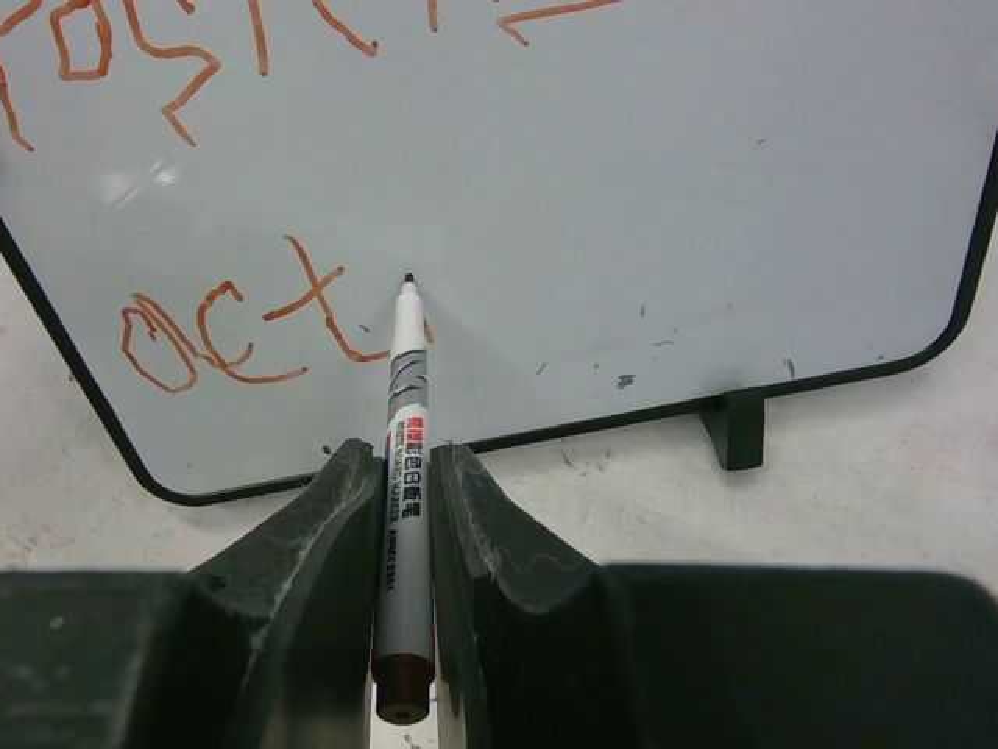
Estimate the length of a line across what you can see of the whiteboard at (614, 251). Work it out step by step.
Physical size ≈ 30.0 cm
Endpoints: (3, 251), (970, 251)
Apparent size = 970 - 3 = 967 px
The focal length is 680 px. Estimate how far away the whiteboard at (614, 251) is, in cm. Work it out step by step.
Distance from the camera = focal length * physical size / apparent size = 680 * 30.0 / 967 = 21.1 cm
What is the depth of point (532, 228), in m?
0.203
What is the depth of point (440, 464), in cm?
12.5
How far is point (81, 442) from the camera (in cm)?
30.9
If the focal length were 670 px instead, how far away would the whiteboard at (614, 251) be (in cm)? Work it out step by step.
Distance from the camera = focal length * physical size / apparent size = 670 * 30.0 / 967 = 20.8 cm
